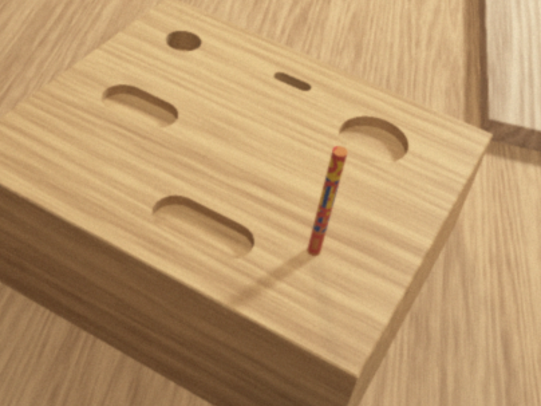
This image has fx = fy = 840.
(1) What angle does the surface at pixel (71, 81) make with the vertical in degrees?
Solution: 90
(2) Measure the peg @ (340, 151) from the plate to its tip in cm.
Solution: 4
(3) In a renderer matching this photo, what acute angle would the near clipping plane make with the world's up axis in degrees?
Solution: 44
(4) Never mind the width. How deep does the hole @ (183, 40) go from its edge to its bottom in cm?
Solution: 1
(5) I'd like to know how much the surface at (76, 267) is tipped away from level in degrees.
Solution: 90
